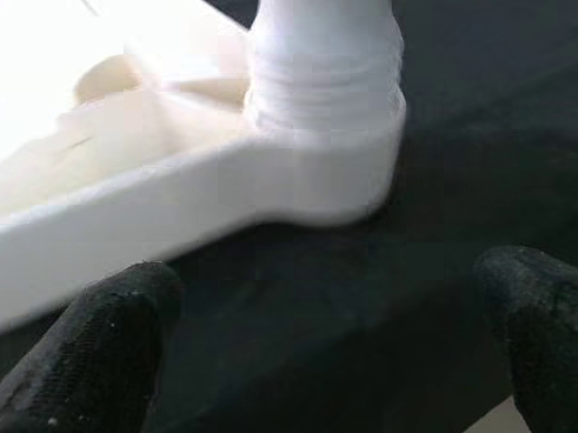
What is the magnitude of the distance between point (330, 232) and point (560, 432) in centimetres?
12.0

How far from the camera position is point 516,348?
0.084 metres

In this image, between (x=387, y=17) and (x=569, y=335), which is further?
(x=387, y=17)

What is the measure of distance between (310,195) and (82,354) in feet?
0.409

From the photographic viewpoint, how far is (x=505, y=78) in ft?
0.878

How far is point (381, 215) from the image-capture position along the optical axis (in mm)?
189

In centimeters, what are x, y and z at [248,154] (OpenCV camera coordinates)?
(-1.4, -2.2, 17.1)

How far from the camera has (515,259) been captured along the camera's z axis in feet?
0.289

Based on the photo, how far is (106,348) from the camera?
70mm

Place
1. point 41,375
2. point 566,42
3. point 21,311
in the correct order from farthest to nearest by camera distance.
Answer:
1. point 566,42
2. point 21,311
3. point 41,375

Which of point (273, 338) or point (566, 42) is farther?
point (566, 42)

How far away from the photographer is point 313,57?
0.496 ft

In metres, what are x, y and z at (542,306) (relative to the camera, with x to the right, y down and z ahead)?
(0.041, 0.015, 0.077)

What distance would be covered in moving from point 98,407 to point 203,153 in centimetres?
11.1

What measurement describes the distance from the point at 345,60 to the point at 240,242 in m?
0.075

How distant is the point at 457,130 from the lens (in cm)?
23.2

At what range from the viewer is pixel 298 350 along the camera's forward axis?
0.152 metres

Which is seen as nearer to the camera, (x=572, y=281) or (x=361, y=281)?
(x=572, y=281)

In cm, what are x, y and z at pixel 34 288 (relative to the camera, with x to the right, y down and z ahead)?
(-8.0, 2.3, 15.2)

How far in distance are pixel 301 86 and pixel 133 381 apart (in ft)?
0.363

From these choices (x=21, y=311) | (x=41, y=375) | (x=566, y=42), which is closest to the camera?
(x=41, y=375)

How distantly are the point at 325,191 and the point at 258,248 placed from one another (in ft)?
0.109

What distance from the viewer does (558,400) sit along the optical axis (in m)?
0.072
